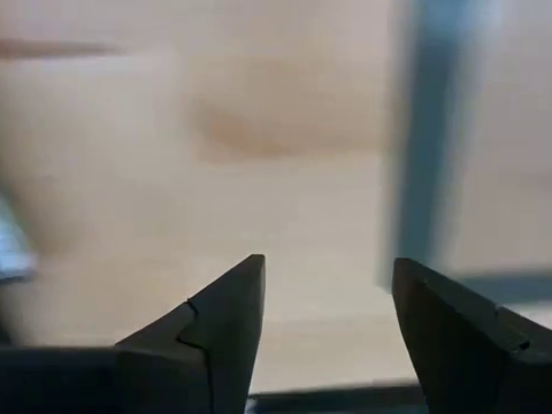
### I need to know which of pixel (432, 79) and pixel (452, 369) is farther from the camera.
pixel (432, 79)

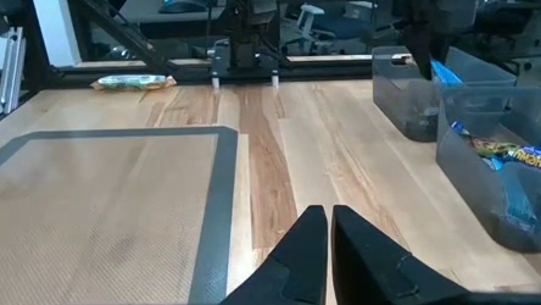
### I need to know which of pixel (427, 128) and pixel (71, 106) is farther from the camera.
pixel (71, 106)

